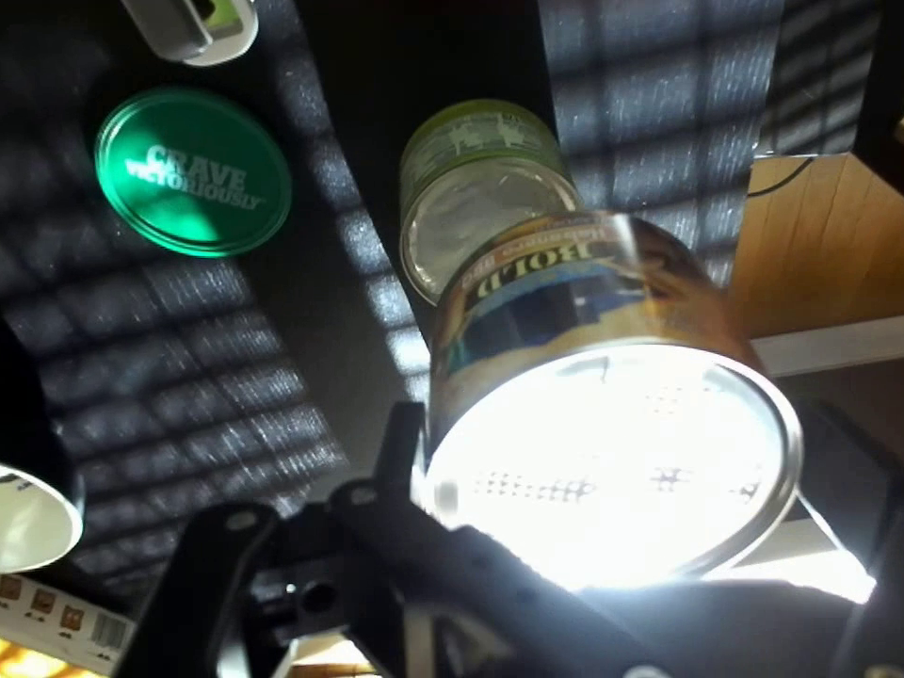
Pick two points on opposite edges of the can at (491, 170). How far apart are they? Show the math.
Physical size ≈ 8.4 cm
Edge pixels: (401, 230), (550, 132)
Size in pixels = √((550 − 401)² + (230 − 132)²) = 178 px
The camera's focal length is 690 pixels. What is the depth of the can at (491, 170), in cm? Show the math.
Distance = focal length × physical size ÷ size in pixels = 690 × 8.4 ÷ 178 = 32.6 cm
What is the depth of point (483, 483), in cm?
15.7
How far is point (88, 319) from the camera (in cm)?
38.6
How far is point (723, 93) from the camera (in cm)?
34.2
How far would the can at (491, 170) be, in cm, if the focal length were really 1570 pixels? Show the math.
Distance = focal length × physical size ÷ size in pixels = 1570 × 8.4 ÷ 178 = 74.1 cm
